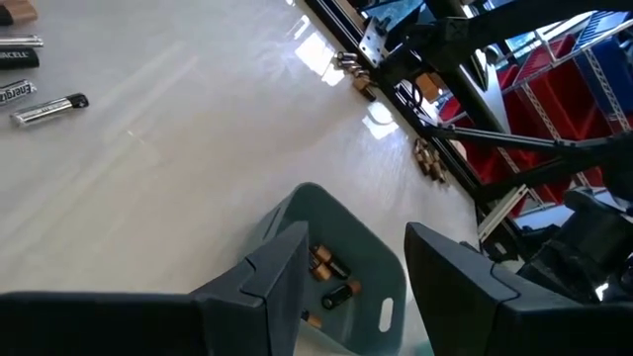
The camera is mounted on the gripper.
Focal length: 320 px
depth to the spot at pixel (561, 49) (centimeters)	184
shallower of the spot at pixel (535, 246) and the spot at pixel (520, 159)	spot at pixel (535, 246)
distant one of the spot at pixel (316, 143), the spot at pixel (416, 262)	spot at pixel (316, 143)
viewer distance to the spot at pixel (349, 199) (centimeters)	41
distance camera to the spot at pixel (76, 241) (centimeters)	19
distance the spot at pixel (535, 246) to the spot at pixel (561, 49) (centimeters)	161
